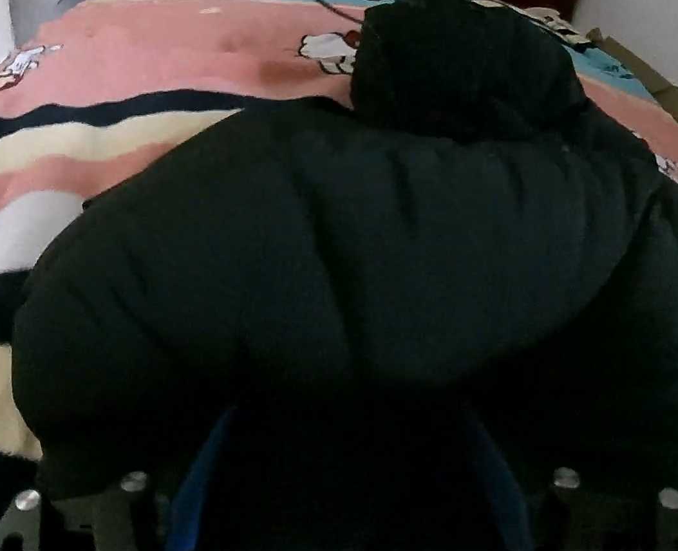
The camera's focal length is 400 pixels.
Q: The point at (85, 158) — depth?
A: I'd estimate 20.6 cm.
Q: Could you check which is nearer to the camera, the point at (270, 22) or the point at (490, 470)?
A: The point at (490, 470) is closer.
Q: I need to know if the point at (58, 47) is closer than 14 cm to the camera.
A: no
Q: Quick one: depth of the point at (103, 350)?
A: It's about 9.5 cm away.
Q: How far away from the viewer does the point at (317, 33) sit?
A: It's roughly 47.1 cm from the lens.
